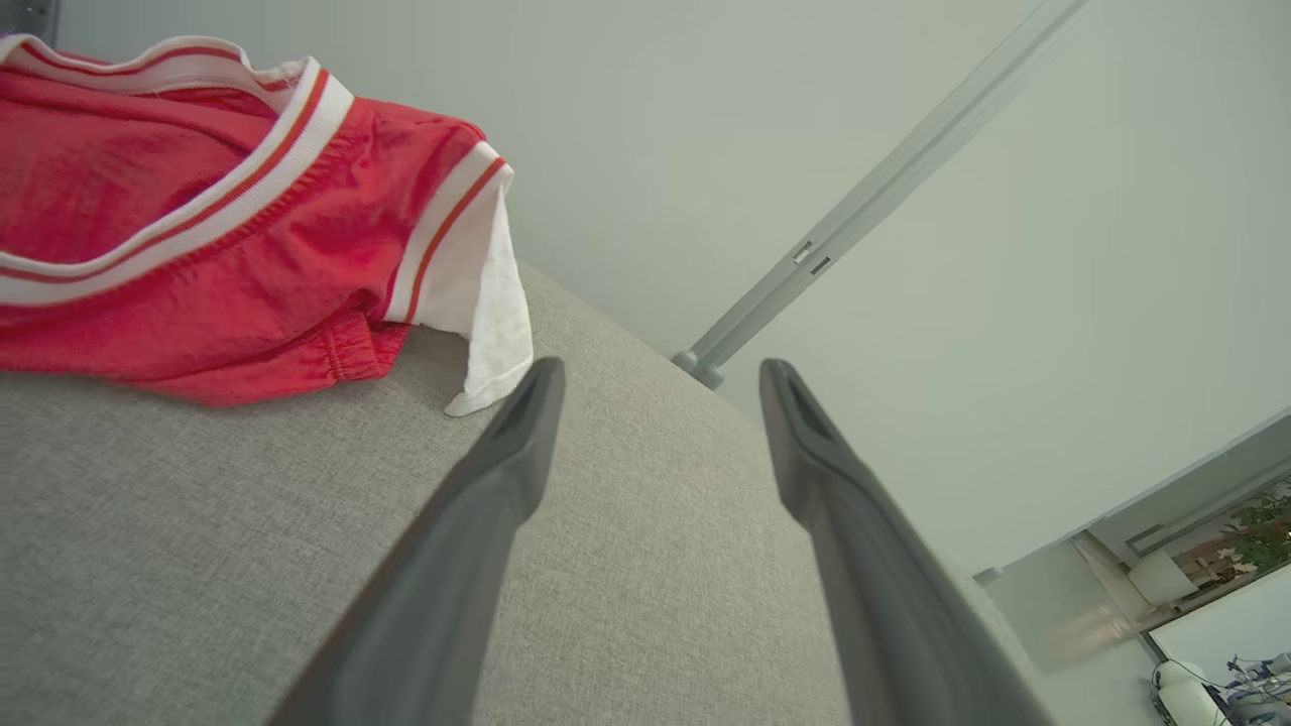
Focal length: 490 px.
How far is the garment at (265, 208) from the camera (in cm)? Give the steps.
Real span ≈ 12.2 cm
Opposite edges: (258, 399), (271, 70)
Span in the image = √((271 − 258)² + (399 − 70)²) = 329 px
Depth = focal length × real span / span in the image = 490 × 12.2 / 329 = 18.2 cm
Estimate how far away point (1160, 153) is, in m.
0.593
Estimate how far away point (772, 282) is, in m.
0.713
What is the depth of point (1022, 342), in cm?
75.7
